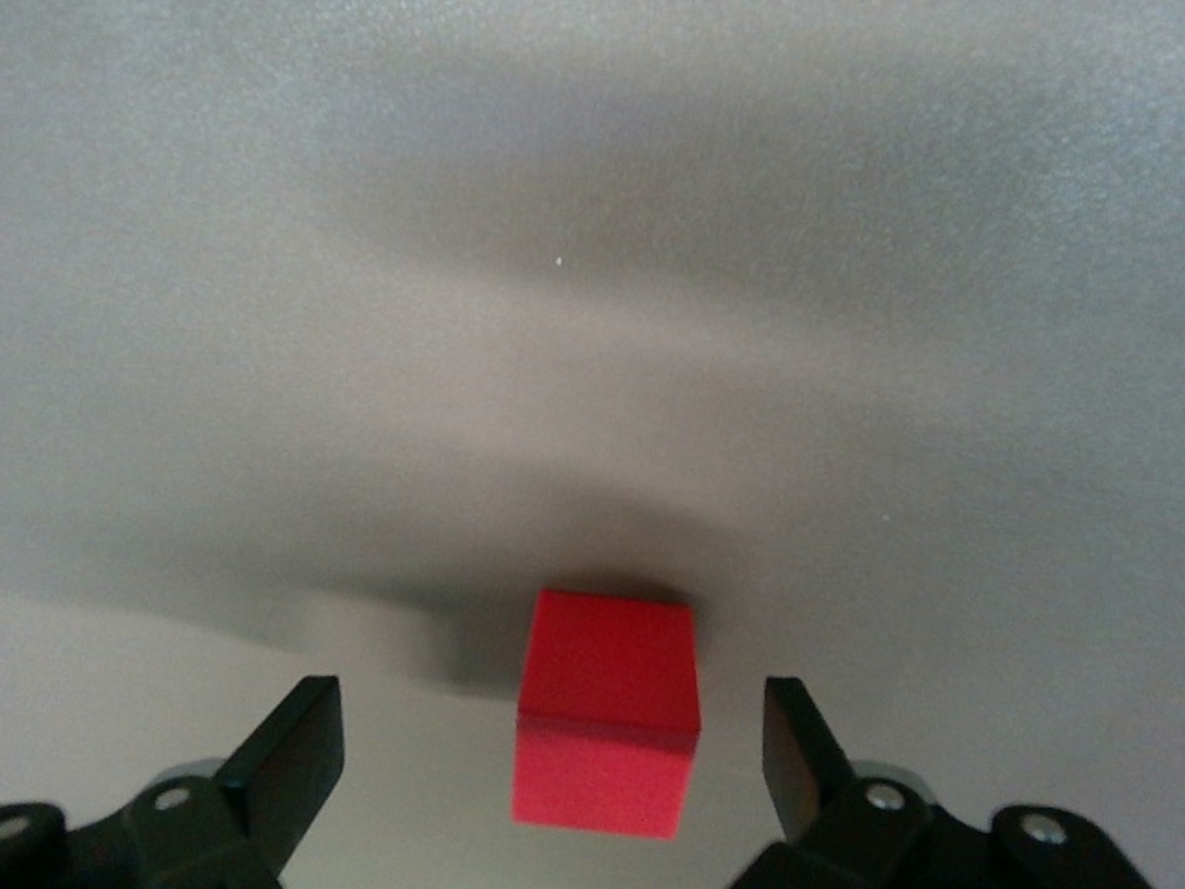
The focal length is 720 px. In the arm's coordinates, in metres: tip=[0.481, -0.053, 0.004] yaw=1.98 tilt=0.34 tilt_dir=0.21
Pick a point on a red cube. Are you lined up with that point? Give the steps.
Red cube: at (608, 734)
Where the gripper would land: (553, 723)
Error right in the image ~ 0.014 m
Error up in the image ~ 0.027 m
Image right, in the arm's axes = (cos(yaw), sin(yaw)) = (cos(1.98), sin(1.98)) = (-0.398, 0.917)
Image up, in the arm's axes = (-sin(yaw), cos(yaw)) = (-0.917, -0.398)
Move = error right * image right + error up * image up = 0.014 * (-0.398, 0.917) + 0.027 * (-0.917, -0.398) = (-0.030, 0.002) m
New position = tip + move = (0.481, -0.053) + (-0.030, 0.002) = (0.451, -0.051) m
Distance to move = sqrt((-0.030)**2 + 0.002**2) = 0.030 m
Lined up (within 0.02 m)? 0.030 >= 0.02, so no
